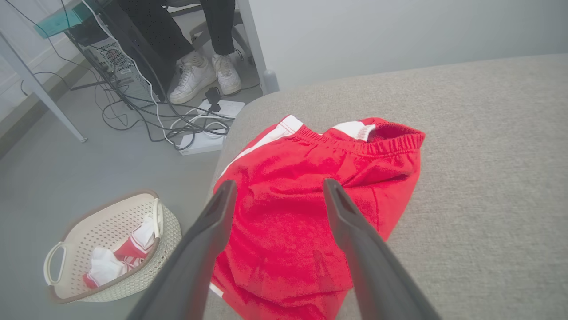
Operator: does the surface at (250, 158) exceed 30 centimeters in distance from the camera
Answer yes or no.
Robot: no
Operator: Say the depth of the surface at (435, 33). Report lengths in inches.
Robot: approximately 21.0 inches
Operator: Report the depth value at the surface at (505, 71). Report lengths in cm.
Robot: approximately 28.2 centimeters
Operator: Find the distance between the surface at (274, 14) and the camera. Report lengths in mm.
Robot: approximately 540 millimeters
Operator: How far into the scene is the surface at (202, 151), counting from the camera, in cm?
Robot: approximately 84.7 centimeters
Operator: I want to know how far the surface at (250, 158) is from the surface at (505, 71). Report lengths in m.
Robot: approximately 0.358 meters
